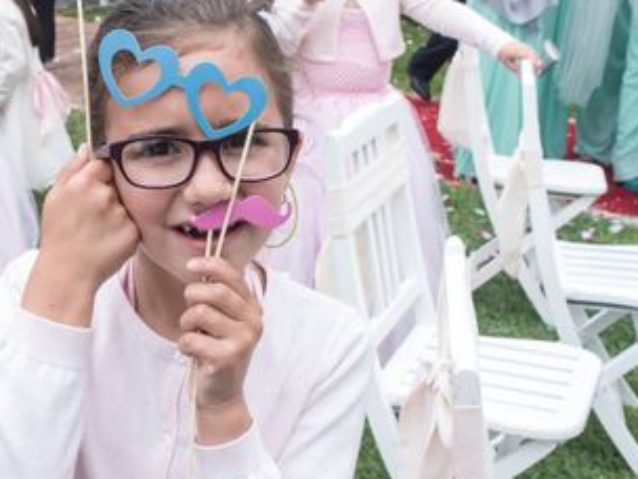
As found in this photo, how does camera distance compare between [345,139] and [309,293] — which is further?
[345,139]

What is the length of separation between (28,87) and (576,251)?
2.10 metres

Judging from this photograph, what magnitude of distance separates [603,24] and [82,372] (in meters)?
5.03

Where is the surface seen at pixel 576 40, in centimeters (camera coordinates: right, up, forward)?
(123, 96, 585)

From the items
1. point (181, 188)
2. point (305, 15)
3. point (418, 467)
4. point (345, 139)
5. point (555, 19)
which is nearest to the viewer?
point (181, 188)

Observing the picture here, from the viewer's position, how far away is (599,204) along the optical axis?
567 centimetres

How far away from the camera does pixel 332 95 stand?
11.5 feet

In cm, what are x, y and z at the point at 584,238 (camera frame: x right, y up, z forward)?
(109, 1, 508)

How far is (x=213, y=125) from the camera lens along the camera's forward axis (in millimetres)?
1127

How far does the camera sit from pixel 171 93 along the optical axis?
112cm

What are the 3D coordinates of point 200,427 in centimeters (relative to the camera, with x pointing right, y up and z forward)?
(-11, -17, 110)

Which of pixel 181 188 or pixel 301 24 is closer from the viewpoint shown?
pixel 181 188

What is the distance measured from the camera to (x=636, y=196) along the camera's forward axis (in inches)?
231

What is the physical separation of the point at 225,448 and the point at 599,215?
4564 millimetres

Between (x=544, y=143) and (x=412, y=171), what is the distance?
257cm

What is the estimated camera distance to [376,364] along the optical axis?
7.73ft

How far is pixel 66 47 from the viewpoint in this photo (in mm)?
8254

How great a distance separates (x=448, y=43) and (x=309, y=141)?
403cm

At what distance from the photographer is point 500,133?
5.46m

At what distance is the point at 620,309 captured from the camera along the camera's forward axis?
10.4 feet

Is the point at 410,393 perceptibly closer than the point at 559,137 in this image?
Yes

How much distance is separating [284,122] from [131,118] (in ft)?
0.76

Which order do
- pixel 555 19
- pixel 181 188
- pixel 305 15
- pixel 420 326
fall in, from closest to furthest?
pixel 181 188
pixel 420 326
pixel 305 15
pixel 555 19
